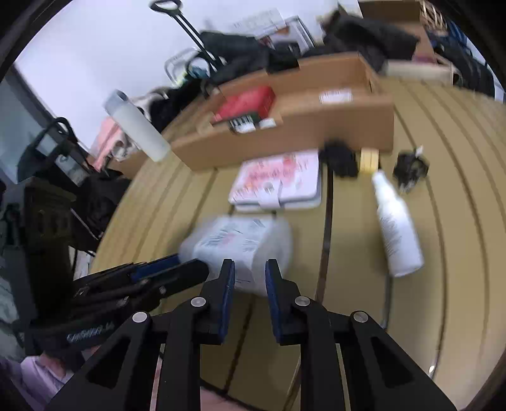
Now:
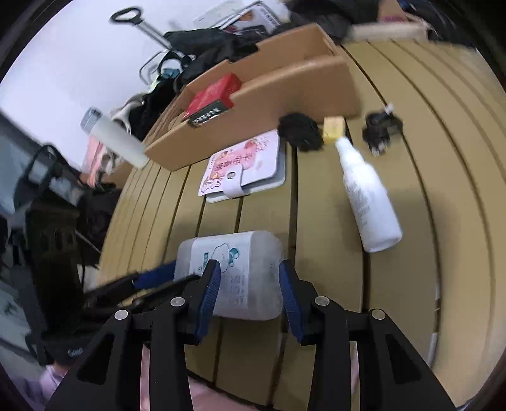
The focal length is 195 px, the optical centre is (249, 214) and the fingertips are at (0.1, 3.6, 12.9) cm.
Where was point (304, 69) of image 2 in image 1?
[352, 103]
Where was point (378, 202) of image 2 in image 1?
[406, 235]
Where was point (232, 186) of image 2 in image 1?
[270, 199]
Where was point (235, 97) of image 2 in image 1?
[282, 114]
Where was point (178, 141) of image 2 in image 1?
[212, 143]
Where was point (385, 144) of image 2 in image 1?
[413, 184]
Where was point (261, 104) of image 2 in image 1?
[306, 125]
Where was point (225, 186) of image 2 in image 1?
[262, 198]
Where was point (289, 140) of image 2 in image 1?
[329, 165]
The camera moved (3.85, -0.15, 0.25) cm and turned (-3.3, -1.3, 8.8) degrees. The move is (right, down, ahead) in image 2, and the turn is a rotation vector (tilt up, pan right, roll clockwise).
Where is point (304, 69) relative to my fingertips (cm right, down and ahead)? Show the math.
Match in image 1: (352, 103)
Lens distortion: too large to triangulate
Depth ~ 13.2 cm
Right of the camera ~ 4.8 cm
Down from the camera ~ -12.8 cm
From the fingertips = (right, down, depth) - fingertips = (4.8, -12.8, 13.2) - (0.1, 3.6, 12.9) = (4.7, -16.4, 0.3) cm
If I closed now, would that point be between the fingertips? no
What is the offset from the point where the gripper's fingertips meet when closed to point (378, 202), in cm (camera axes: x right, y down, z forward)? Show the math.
Match in image 1: (406, 235)
Lens distortion: too large to triangulate
Depth ~ 10.3 cm
Right of the camera ~ 8.0 cm
Down from the camera ~ -0.7 cm
From the fingertips = (right, down, depth) - fingertips = (8.0, -0.7, 10.3) - (0.1, 3.6, 12.9) = (7.9, -4.3, -2.6) cm
If I closed now, would that point be between the fingertips? no
